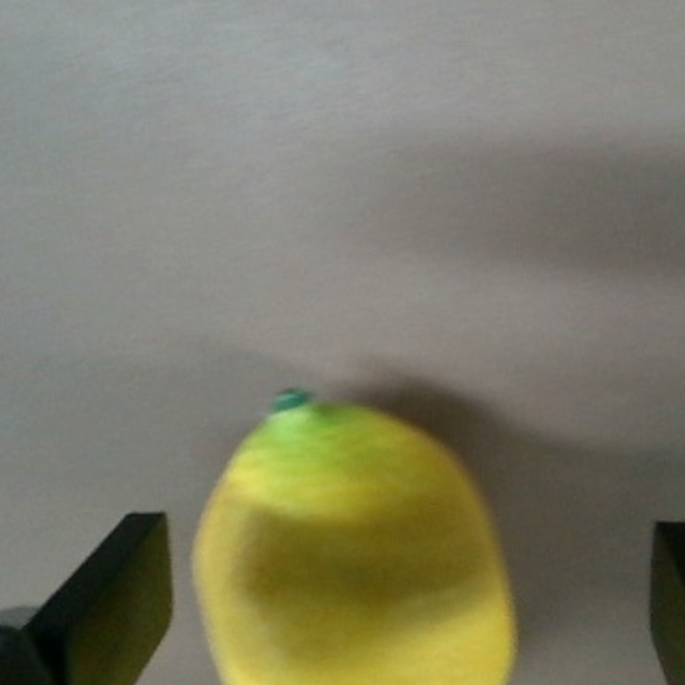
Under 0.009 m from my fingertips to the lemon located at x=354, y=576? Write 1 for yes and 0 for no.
0
